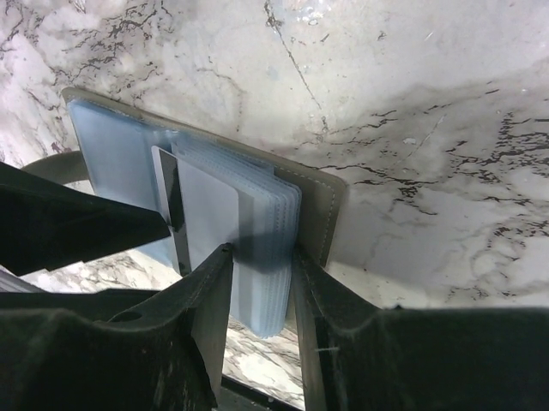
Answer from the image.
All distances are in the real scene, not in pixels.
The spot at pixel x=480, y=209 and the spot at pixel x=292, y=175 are 0.066 meters apart.
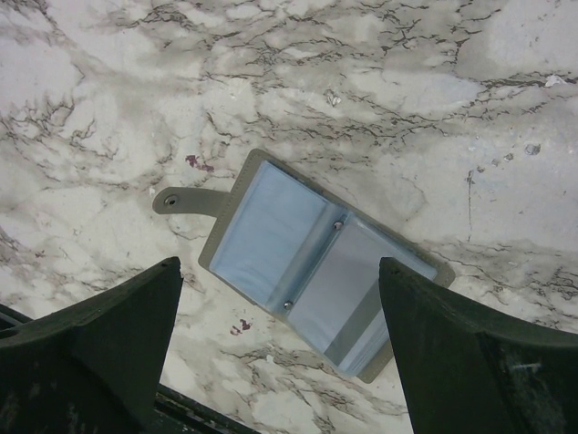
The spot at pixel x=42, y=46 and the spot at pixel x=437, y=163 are 0.328 meters apart.
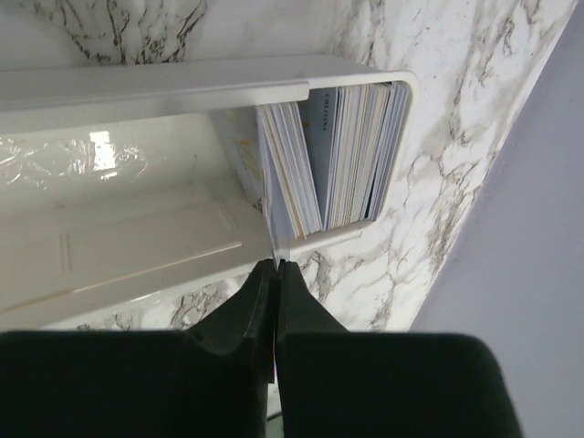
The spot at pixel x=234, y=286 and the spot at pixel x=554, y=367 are 0.357 meters apart.
